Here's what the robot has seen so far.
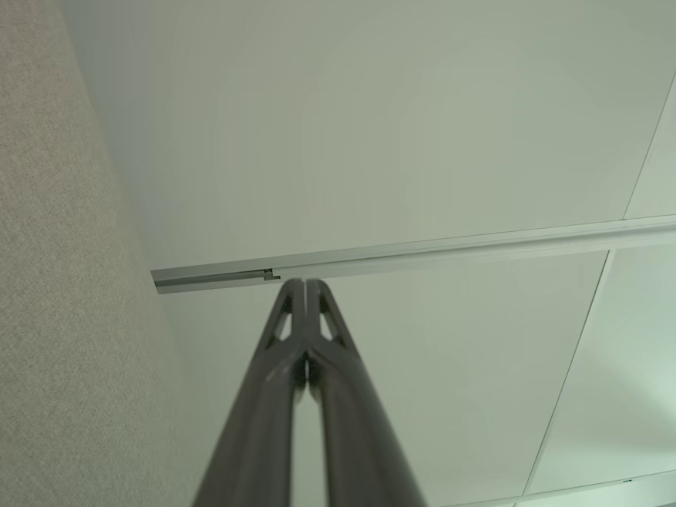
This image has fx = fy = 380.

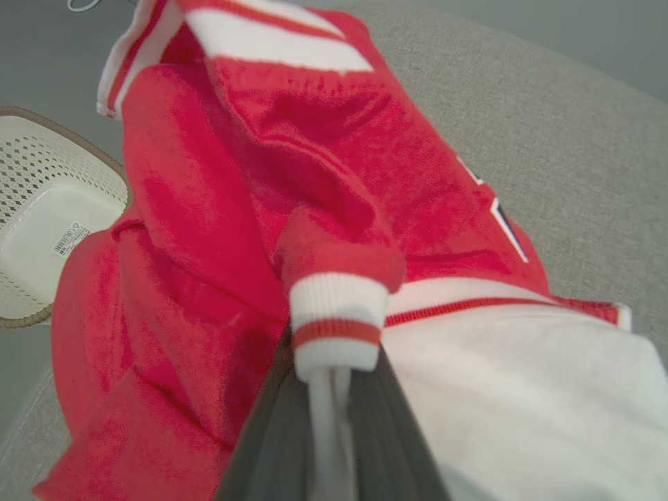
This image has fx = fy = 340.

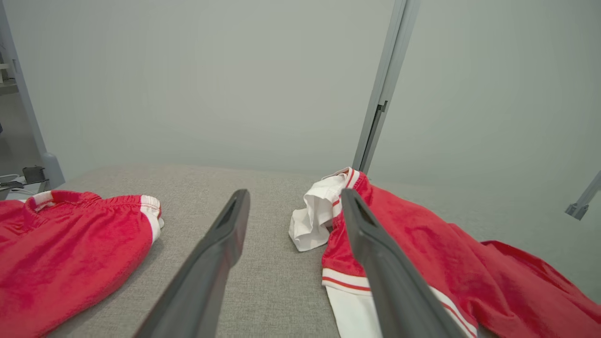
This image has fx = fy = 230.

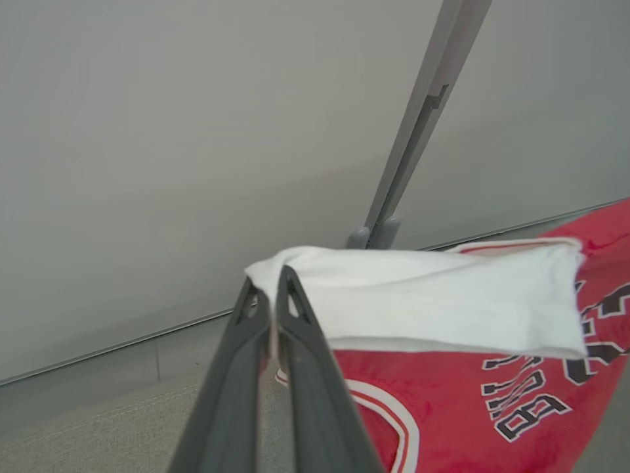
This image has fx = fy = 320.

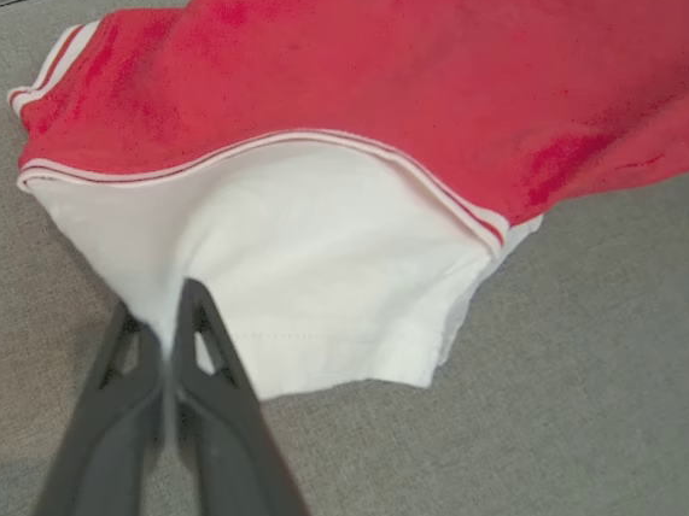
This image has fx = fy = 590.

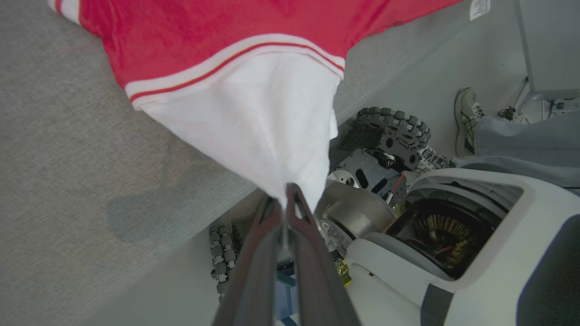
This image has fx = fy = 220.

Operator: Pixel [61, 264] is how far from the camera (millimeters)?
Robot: 163 millimeters
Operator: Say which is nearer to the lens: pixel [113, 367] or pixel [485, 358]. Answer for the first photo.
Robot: Pixel [113, 367]
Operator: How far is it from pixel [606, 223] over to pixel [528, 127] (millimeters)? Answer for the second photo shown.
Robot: 77 millimeters
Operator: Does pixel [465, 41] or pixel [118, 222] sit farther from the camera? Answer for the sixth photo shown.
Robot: Pixel [465, 41]
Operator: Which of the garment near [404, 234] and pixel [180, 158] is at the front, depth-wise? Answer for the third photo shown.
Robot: The garment near [404, 234]
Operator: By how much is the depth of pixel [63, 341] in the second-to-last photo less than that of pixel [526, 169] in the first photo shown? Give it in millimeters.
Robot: 522 millimeters
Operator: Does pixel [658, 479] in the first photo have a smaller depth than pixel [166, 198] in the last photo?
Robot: Nope
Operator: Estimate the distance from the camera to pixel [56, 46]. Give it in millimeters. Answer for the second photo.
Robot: 734 millimeters
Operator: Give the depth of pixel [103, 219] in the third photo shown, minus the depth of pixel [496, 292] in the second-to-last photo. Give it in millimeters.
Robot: -94 millimeters
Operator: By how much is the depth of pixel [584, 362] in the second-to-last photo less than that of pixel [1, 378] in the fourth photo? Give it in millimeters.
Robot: 140 millimeters
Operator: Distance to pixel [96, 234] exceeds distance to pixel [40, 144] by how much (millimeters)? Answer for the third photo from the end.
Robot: 101 millimeters
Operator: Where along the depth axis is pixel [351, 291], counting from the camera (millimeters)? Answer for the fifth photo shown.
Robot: 167 millimeters
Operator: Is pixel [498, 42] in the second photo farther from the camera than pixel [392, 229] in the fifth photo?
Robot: Yep
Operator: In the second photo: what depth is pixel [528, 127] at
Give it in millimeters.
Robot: 223 millimeters
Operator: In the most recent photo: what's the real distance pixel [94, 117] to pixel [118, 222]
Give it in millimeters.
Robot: 85 millimeters
